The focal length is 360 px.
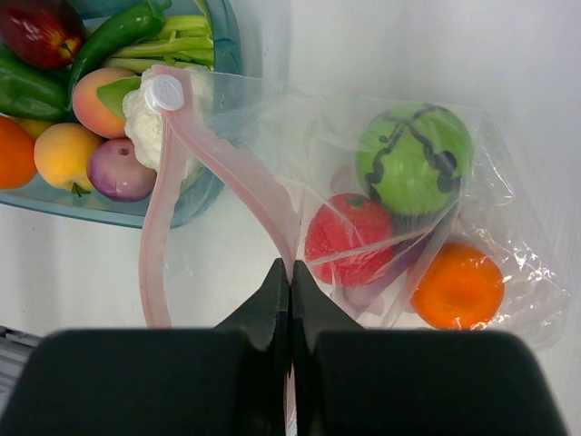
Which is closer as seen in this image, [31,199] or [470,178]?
[470,178]

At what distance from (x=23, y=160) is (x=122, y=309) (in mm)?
218

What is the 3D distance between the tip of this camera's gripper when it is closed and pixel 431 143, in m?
0.18

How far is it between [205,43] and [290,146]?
133 millimetres

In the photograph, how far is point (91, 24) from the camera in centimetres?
41.2

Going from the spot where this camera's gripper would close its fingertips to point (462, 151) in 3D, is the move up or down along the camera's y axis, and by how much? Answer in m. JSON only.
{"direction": "up", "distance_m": 0.074}

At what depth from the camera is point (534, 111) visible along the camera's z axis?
299mm

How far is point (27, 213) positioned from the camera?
52.5cm

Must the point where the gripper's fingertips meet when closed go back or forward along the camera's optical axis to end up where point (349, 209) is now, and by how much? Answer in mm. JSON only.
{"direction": "forward", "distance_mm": 120}

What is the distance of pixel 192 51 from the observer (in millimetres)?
374

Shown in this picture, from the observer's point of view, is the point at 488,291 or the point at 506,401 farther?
the point at 488,291

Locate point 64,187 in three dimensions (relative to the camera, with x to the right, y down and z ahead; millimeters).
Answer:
(-270, -40, 414)

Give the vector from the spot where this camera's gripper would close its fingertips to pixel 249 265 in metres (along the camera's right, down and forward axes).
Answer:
(-0.050, 0.030, 0.257)

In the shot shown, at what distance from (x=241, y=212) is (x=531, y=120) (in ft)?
0.95

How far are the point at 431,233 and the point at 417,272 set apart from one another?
0.112 ft

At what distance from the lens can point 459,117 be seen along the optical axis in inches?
12.42

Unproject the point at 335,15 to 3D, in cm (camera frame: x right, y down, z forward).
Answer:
(4.1, -20.2, 34.7)

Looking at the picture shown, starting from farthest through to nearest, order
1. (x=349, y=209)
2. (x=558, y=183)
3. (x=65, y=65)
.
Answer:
(x=65, y=65) → (x=558, y=183) → (x=349, y=209)

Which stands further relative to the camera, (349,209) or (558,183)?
(558,183)

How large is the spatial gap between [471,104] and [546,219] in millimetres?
119

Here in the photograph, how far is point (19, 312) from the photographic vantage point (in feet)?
1.82

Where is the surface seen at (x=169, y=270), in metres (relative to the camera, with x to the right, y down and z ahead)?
(-0.156, 0.060, 0.444)

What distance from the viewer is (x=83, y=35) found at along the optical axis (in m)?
0.38

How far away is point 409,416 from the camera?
0.03m

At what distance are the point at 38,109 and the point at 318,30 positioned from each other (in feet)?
1.07

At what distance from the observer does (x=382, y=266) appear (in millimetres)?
271

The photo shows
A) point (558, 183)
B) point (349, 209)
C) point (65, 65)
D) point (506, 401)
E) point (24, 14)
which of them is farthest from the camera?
point (65, 65)
